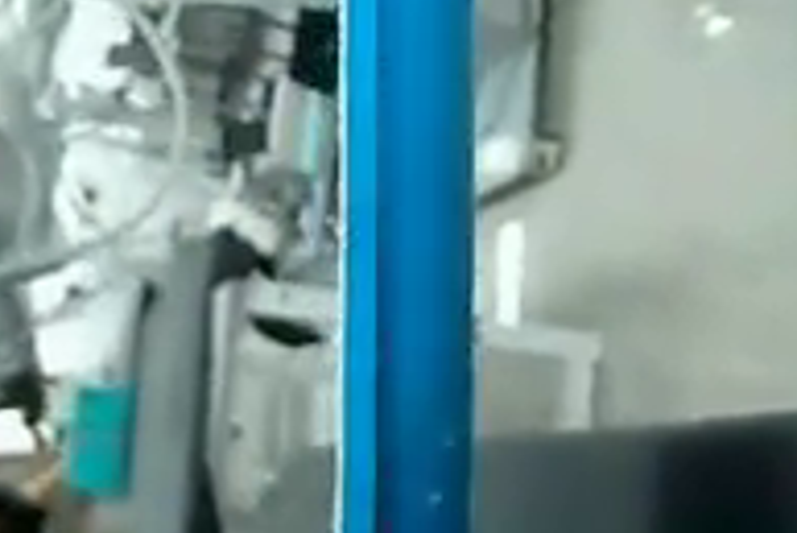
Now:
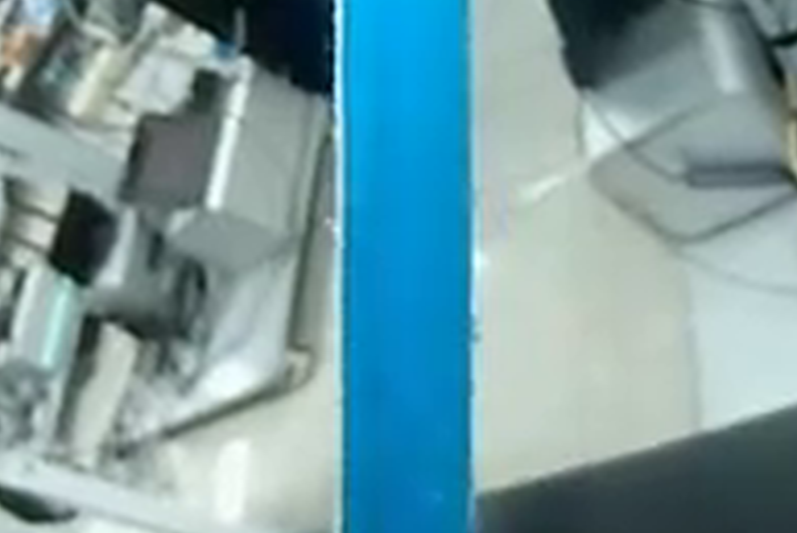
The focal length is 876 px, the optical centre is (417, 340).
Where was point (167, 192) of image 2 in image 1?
hidden
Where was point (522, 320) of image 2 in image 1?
[759, 105]
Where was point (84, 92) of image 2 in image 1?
out of view
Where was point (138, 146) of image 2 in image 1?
out of view
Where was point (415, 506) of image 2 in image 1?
moved
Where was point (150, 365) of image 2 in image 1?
hidden
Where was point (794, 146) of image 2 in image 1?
out of view
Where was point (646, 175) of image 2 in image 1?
out of view
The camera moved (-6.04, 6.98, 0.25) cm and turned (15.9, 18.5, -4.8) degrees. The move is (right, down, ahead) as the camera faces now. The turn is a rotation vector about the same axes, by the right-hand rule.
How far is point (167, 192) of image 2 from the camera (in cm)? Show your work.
Match in image 1: hidden, so can't triangulate
Depth by eye ~ 185.7 cm
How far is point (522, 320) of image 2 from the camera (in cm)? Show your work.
Match in image 1: (759, 105)
Lens distortion: too large to triangulate
Depth by eye ~ 141.2 cm
